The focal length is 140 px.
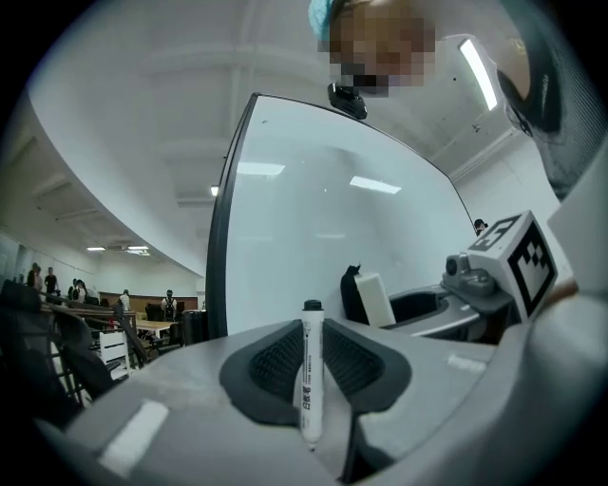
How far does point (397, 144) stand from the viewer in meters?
0.444

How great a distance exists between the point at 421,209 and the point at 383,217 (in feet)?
0.632

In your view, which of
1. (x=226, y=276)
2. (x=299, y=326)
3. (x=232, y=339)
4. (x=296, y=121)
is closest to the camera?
(x=232, y=339)

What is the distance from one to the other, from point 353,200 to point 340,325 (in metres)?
0.196

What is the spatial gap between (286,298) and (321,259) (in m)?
0.062

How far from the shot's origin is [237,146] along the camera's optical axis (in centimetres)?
17.5

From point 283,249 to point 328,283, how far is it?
0.066m

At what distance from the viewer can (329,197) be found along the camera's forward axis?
20.9 cm

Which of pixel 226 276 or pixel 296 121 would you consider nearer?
pixel 226 276

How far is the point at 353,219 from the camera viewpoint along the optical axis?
0.213 meters

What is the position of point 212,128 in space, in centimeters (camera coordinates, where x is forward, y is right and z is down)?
(127.5, -114.4, -141.9)

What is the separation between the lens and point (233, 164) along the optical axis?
0.165 meters

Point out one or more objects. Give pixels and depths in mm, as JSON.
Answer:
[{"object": "eraser", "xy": [373, 298], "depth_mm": 109}, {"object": "white marker", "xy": [311, 375], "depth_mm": 92}]

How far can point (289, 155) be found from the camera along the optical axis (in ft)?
0.691

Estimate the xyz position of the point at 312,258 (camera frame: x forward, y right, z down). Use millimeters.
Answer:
(168, 7, 17)

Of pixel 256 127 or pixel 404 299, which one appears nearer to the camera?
pixel 404 299

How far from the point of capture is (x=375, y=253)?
20.7cm

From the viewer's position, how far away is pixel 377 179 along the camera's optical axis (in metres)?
0.281
